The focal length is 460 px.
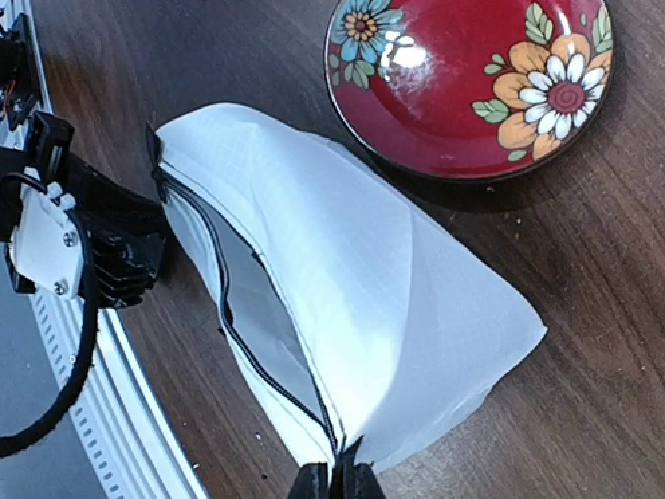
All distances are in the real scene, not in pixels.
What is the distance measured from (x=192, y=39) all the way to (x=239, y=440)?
0.300 metres

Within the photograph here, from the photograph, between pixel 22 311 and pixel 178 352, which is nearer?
pixel 178 352

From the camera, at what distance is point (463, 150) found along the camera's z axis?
215 mm

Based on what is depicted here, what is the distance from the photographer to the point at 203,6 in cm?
32.1

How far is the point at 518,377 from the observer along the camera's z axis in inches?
8.27

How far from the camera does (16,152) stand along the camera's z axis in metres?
0.214

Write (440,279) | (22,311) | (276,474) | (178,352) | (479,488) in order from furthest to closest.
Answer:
(22,311)
(178,352)
(276,474)
(479,488)
(440,279)

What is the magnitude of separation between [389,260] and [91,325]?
13.6cm

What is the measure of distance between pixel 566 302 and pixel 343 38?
18.9cm

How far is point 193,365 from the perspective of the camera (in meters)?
0.301

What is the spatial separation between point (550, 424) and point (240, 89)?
11.02 inches

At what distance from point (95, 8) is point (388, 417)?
1.634 feet

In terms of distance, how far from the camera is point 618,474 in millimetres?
182

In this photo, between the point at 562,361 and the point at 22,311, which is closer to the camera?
the point at 562,361

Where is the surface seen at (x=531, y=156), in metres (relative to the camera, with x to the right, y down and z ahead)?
(0.093, -0.043, 0.196)

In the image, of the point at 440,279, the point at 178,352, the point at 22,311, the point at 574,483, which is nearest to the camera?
the point at 440,279

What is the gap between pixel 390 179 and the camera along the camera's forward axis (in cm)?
24.5

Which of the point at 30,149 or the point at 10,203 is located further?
the point at 30,149

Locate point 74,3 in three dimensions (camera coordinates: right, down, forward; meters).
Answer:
(-0.306, -0.289, 0.423)

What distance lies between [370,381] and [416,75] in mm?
185

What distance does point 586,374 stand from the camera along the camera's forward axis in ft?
0.639

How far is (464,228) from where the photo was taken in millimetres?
226

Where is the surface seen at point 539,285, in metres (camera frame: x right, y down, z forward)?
(0.102, 0.018, 0.208)
